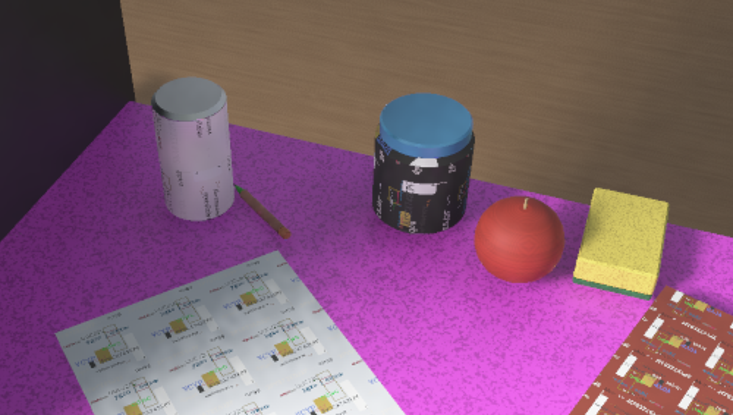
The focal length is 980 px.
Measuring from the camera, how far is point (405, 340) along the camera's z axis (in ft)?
2.660

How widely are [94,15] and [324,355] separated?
1.379 ft

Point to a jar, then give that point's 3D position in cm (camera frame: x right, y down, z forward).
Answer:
(422, 163), at (4.9, -3.8, 85.4)

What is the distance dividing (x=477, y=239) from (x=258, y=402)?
0.237 meters

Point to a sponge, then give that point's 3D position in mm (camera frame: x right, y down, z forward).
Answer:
(622, 244), at (223, 32, 866)

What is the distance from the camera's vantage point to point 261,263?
0.876m

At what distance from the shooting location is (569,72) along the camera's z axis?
279.3 cm

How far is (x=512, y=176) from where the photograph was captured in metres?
2.427

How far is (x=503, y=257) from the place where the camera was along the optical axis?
827 millimetres

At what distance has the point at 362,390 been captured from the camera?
768mm

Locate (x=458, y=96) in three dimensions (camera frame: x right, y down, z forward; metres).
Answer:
(0.248, -0.301, 2.689)

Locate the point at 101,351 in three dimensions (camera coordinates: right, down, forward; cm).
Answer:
(-21.7, 11.8, 79.0)

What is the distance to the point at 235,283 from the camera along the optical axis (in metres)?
0.855

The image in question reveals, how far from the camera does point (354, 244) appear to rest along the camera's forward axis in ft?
2.952

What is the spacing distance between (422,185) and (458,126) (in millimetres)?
59
